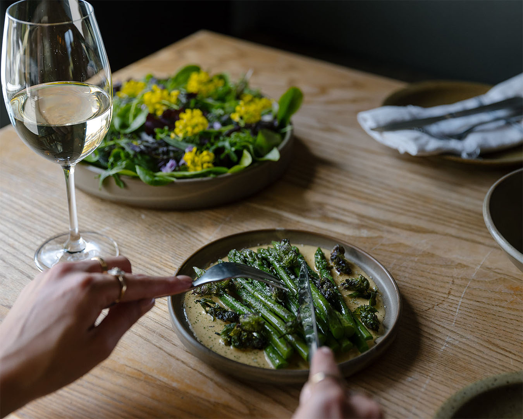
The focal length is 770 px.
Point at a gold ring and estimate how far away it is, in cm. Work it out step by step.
Position in the image: (324, 377)
Endpoints: (309, 378), (344, 380)
Apparent span = sqrt((344 - 309)^2 + (380 - 378)^2) = 35 px
Actual span: about 2.5 cm
Distance = focal length * actual span / apparent span = 770 * 2.5 / 35 = 55.0 cm
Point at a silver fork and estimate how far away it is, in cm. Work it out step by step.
Position in the image: (237, 273)
Endpoints: (194, 281), (284, 285)
Apparent span = sqrt((284 - 194)^2 + (285 - 281)^2) = 90 px
Actual span: about 7.8 cm
Distance = focal length * actual span / apparent span = 770 * 7.8 / 90 = 66.7 cm
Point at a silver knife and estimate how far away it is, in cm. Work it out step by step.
Position in the image: (307, 311)
Endpoints: (301, 262), (310, 361)
Apparent span = sqrt((310 - 301)^2 + (361 - 262)^2) = 99 px
Actual span: about 8.5 cm
Distance = focal length * actual span / apparent span = 770 * 8.5 / 99 = 66.1 cm
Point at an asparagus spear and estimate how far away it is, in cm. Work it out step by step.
Position in the image: (342, 305)
Endpoints: (316, 250), (367, 350)
Apparent span = sqrt((367 - 316)^2 + (350 - 250)^2) = 112 px
Actual span: about 9.7 cm
Distance = focal length * actual span / apparent span = 770 * 9.7 / 112 = 66.7 cm
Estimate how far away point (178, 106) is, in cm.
98.8
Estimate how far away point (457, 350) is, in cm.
68.0
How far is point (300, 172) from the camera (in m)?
0.952
